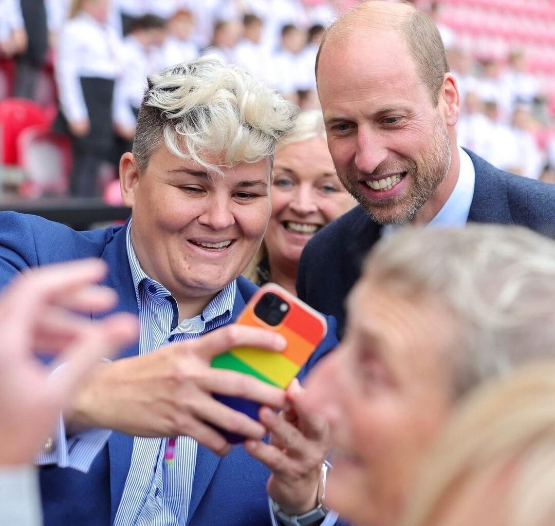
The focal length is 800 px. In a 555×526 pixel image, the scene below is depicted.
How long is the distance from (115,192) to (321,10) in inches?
170

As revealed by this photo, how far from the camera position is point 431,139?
2.16m

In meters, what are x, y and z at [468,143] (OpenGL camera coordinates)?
(2.30, 1.44, -9.60)

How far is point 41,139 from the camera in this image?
236 inches

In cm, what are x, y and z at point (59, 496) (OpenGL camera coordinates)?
(-41, -44, -150)

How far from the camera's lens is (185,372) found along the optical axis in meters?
1.19

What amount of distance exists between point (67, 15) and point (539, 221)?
4.93m

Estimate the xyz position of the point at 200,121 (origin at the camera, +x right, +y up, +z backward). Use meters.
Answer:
(-0.17, 0.31, -1.74)

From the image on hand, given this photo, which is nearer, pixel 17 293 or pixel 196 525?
pixel 17 293

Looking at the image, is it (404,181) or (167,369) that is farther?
(404,181)

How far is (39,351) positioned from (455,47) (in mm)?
10106

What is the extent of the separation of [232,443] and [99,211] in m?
3.53

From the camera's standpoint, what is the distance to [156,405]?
121 cm

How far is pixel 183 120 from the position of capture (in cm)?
175

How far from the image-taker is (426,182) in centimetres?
215

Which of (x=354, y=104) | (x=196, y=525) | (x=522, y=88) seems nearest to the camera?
(x=196, y=525)

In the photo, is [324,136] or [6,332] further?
[324,136]

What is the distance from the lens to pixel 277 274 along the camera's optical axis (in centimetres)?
291

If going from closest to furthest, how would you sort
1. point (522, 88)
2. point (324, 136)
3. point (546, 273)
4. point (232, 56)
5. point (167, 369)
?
point (546, 273) → point (167, 369) → point (324, 136) → point (232, 56) → point (522, 88)

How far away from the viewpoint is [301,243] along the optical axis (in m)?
2.80

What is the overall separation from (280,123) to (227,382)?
0.81m

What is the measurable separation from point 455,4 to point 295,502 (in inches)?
440

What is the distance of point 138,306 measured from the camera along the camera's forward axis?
1.77 metres
